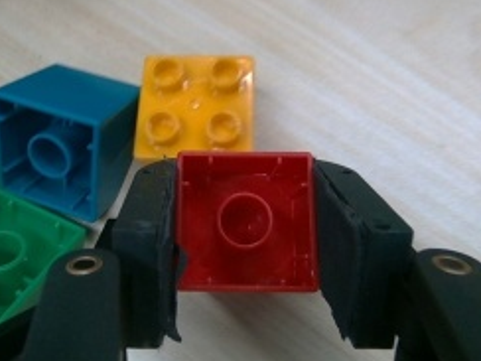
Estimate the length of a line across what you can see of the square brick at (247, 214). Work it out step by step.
Real size ~ 2.9 cm
Edge pixels: (247, 152), (247, 290)
Size in the image = 290 - 152 = 138 px
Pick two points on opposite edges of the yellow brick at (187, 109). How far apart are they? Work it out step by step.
Real size ~ 3.1 cm
Edge pixels: (138, 109), (253, 109)
Size in the image = 253 - 138 = 115 px
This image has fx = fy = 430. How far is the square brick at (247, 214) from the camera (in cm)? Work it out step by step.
Distance = focal length * real size / size in the image = 430 * 2.9 / 138 = 9.0 cm
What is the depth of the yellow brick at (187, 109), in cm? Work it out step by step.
Distance = focal length * real size / size in the image = 430 * 3.1 / 115 = 11.6 cm
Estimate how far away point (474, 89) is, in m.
0.133
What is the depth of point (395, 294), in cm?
7.1
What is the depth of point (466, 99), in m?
0.132
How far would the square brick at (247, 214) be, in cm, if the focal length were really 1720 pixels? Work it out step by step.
Distance = focal length * real size / size in the image = 1720 * 2.9 / 138 = 36.1 cm
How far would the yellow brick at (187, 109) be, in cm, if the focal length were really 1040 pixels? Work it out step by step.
Distance = focal length * real size / size in the image = 1040 * 3.1 / 115 = 28.0 cm
